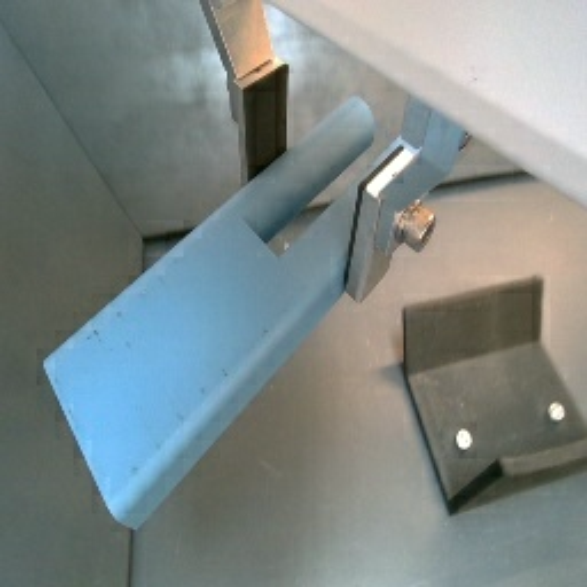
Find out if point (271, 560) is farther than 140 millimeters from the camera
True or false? true
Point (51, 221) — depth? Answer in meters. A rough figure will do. It's roughly 0.26 meters from the lens.
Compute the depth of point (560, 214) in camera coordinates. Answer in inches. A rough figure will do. Roughly 15 inches from the viewpoint.
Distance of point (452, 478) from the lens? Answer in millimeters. About 244 millimeters.
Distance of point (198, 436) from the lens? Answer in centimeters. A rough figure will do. 12 centimeters, roughly.
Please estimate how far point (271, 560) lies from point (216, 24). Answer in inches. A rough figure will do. Somewhere around 9 inches.
